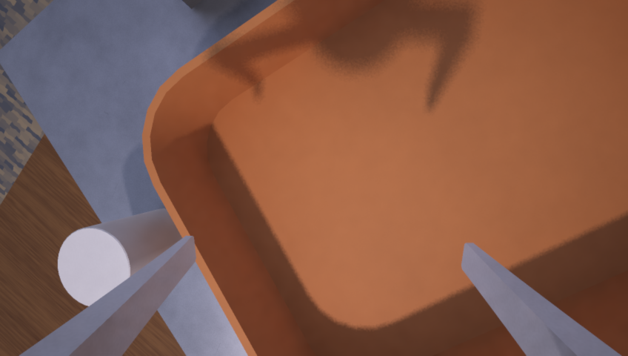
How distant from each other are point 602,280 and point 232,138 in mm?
276

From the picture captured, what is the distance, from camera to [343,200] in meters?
0.222

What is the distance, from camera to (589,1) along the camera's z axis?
0.631 feet

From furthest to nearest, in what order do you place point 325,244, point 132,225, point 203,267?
point 325,244 > point 132,225 > point 203,267

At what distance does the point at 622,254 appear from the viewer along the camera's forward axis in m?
0.198

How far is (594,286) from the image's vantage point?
0.658ft

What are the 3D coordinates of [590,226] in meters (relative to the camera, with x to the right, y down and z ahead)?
(0.184, 0.032, 0.200)

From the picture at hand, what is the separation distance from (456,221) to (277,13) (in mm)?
176

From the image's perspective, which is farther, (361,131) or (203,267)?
(361,131)

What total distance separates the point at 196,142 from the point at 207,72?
62mm

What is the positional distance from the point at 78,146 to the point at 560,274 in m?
0.382

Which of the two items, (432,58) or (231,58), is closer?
(231,58)

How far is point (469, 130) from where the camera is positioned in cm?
20.7

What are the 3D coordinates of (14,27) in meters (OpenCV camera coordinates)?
(-1.130, -0.568, 1.133)

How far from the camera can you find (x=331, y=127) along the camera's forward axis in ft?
0.722

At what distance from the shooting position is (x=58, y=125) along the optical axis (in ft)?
0.839

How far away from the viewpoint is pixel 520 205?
0.205 meters
